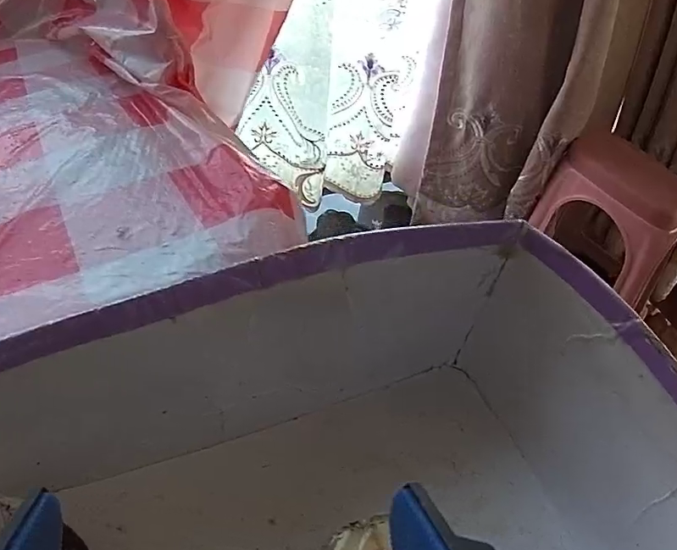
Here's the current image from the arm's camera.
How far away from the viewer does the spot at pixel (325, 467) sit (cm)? 26.4 centimeters
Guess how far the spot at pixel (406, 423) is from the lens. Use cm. 29.2 centimeters
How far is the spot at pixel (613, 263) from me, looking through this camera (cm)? 132.8 centimeters
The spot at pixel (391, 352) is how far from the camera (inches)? 11.3 inches
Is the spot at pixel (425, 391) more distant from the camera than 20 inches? No
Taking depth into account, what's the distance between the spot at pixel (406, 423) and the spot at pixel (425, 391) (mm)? 27 millimeters
